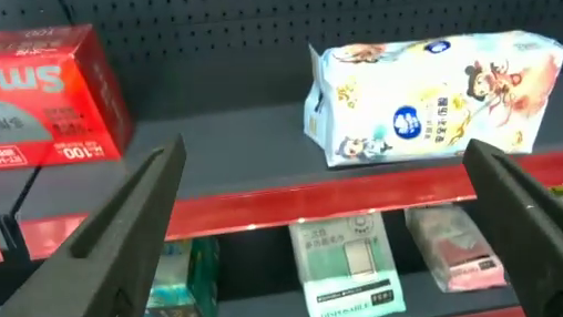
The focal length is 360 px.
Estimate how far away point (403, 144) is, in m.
0.344
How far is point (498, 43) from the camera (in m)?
0.325
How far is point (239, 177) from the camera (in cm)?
36.4
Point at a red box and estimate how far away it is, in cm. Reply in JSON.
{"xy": [38, 113], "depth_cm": 34.9}
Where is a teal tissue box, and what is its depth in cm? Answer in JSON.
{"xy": [181, 309], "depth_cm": 55.5}
